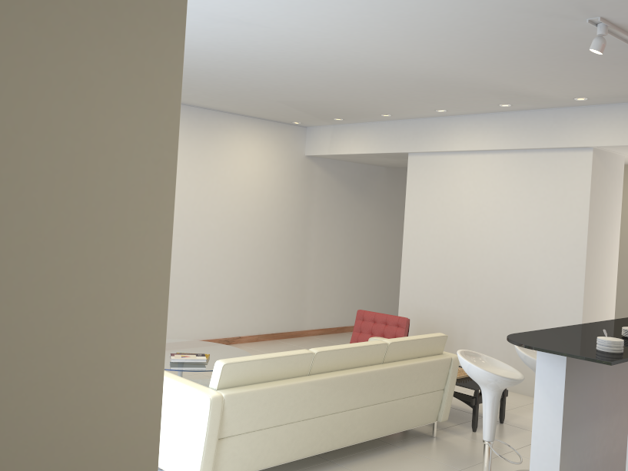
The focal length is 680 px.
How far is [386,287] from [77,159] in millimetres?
10109

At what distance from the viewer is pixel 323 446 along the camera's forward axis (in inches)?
194

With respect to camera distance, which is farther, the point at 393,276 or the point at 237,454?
the point at 393,276

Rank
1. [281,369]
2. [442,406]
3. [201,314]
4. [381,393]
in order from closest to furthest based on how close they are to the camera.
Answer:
[281,369] → [381,393] → [442,406] → [201,314]

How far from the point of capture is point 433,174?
8.61m

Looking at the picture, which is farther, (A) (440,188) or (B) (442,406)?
(A) (440,188)

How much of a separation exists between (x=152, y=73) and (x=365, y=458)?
408 cm

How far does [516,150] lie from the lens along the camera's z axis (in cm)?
775

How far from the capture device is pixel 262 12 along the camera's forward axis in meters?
4.54

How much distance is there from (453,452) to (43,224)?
4.55 m

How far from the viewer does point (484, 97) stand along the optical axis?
23.0 ft

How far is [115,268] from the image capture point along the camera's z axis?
1.97 metres

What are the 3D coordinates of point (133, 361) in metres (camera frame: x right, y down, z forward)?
(-0.53, 0.37, 2.03)

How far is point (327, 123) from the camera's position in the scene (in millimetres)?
9702

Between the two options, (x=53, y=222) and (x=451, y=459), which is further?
(x=451, y=459)

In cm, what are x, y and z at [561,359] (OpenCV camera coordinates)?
(148, 74, 405)

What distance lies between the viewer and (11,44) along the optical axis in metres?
1.73

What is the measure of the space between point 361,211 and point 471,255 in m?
3.28

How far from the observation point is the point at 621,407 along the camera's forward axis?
4.63 m

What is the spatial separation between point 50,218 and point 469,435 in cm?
505

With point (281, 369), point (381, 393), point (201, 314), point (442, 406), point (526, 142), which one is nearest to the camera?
point (281, 369)

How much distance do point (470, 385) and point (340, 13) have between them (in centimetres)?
352

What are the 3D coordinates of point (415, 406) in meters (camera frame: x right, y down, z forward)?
(0.83, 1.40, 5.60)
